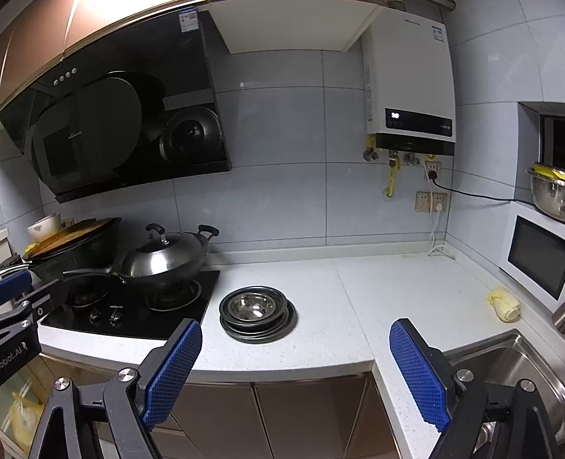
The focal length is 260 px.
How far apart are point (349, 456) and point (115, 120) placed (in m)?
1.38

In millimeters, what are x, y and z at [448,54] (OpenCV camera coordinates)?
(644, -714, 674)

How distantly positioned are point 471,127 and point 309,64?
2.330 feet

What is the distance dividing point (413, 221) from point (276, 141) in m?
0.67

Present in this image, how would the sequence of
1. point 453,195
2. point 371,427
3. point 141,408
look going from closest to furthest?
point 141,408 → point 371,427 → point 453,195

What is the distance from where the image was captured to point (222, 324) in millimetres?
623

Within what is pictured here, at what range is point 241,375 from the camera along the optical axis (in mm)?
493

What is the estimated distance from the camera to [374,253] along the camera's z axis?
1033 mm

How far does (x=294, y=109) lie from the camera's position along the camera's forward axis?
2.896 feet

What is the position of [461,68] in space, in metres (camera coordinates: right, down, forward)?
(0.756, -0.715, 0.731)

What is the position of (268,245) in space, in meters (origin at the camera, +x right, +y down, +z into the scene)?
(-0.056, 0.063, 1.029)

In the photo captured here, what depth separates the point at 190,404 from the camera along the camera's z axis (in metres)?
0.54

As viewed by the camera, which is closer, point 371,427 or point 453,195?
point 371,427

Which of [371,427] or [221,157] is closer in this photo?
[371,427]

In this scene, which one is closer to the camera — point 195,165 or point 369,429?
point 369,429

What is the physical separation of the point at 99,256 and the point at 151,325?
35.0cm

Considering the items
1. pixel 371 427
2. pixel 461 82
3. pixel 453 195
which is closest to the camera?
pixel 371 427

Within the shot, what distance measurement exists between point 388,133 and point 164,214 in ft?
3.03

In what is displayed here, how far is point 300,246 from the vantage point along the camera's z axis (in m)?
1.03

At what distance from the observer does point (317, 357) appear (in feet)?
1.70

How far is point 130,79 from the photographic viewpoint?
0.51 m

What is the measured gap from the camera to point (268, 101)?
0.87 m

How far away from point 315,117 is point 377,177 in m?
0.34
